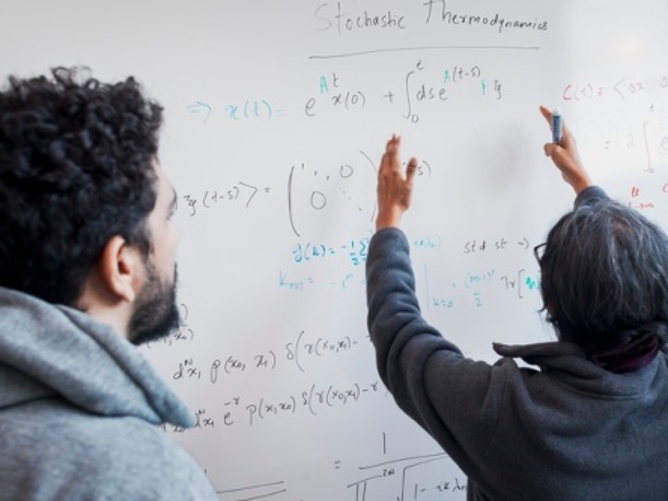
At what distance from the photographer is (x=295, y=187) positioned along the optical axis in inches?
61.3

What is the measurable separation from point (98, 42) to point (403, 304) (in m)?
0.80

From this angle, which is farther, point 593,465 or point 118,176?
point 593,465

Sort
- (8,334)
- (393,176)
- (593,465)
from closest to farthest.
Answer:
(8,334)
(593,465)
(393,176)

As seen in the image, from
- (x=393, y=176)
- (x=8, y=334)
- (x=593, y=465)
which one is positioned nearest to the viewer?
(x=8, y=334)

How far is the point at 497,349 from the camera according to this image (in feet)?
3.69

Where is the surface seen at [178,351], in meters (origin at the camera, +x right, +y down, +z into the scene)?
(-0.31, 0.21, 1.52)

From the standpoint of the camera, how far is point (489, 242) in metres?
1.63

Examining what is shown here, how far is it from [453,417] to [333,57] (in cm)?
84

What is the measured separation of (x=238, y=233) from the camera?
5.06 ft

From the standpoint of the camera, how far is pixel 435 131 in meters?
1.61

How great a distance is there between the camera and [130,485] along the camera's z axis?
2.22 feet

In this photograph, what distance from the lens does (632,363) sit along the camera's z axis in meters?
1.03

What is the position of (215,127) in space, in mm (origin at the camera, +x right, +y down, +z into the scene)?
(-234, -248, 1535)

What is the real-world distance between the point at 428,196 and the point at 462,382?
2.04ft

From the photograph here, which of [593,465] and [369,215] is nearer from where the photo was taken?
[593,465]

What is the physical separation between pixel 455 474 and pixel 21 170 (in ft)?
3.92

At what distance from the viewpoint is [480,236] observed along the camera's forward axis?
1631mm

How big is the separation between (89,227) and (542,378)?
66 cm

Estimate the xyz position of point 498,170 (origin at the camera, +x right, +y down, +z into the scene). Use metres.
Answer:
(0.37, -0.18, 1.64)

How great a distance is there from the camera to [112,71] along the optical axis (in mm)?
1504

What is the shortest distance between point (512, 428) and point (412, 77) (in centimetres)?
86

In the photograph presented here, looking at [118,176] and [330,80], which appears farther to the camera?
[330,80]
